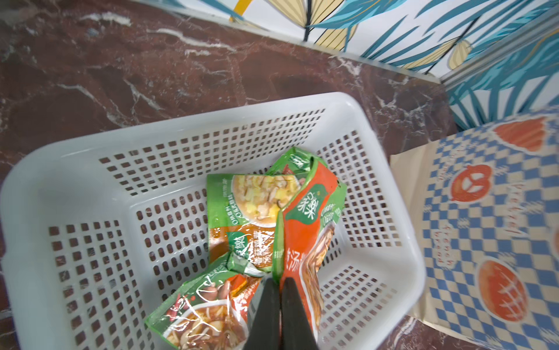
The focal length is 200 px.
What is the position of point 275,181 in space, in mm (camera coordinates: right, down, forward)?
(-5, 10, 285)

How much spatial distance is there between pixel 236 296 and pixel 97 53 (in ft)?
1.121

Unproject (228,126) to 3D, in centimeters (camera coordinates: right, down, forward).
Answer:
(-5.3, -4.6, 20.2)

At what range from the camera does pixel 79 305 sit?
0.475 feet

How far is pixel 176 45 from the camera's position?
30.2 cm

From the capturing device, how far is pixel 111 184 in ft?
0.634

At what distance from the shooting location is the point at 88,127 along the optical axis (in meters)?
0.236

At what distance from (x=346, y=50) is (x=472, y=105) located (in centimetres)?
45.4

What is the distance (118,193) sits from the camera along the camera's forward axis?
21.1 centimetres

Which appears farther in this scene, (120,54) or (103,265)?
(120,54)

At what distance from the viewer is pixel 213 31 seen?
0.332 m

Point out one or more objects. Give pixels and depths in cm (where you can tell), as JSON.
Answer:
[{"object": "basket", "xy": [181, 122], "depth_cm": 18.0}, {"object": "orange-and-green packet", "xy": [305, 230]}]

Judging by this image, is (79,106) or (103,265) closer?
(103,265)

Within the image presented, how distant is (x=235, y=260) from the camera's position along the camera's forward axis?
0.242 metres

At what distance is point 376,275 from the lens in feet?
0.904

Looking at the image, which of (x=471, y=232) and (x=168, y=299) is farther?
(x=471, y=232)

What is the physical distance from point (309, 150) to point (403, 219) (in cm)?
16.6

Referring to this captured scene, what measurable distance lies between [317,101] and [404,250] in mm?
213
